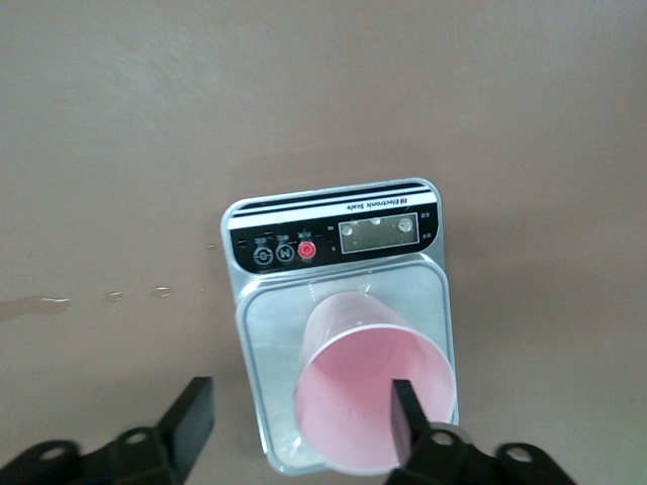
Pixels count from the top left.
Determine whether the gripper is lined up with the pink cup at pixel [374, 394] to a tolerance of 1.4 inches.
No
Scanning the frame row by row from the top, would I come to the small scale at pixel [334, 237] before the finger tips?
Yes
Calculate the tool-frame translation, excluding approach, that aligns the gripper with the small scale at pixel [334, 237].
Right: 1.5 centimetres, then up: 5.9 centimetres
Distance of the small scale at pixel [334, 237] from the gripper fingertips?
12.3 centimetres
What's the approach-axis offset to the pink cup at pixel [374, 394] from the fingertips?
8.1 centimetres
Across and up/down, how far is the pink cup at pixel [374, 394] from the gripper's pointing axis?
Right: 4.1 centimetres, then down: 3.9 centimetres
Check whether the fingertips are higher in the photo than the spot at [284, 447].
Yes
